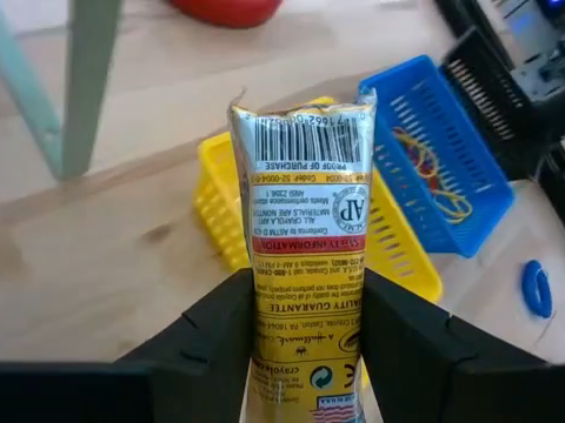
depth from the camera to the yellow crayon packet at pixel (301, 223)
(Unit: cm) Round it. ~9 cm.
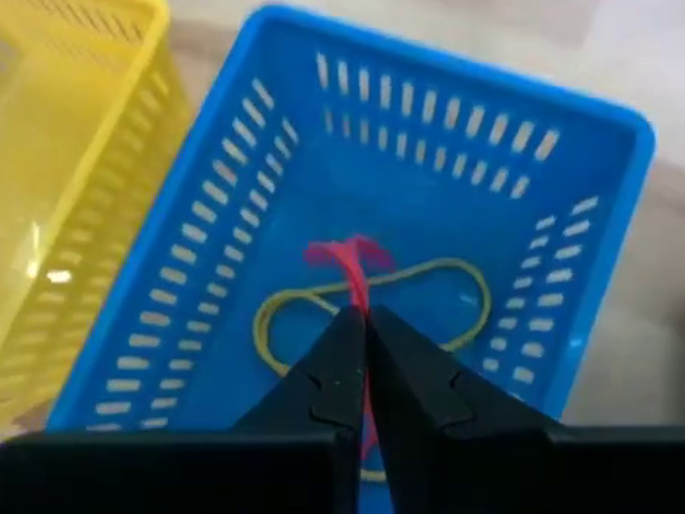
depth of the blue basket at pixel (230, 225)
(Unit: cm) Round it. ~16 cm.
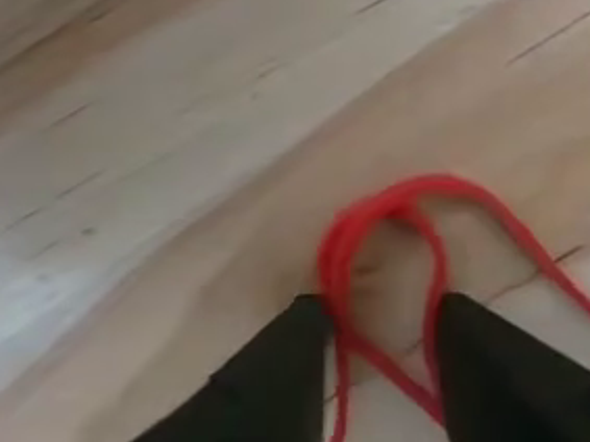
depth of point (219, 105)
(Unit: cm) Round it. ~9 cm.
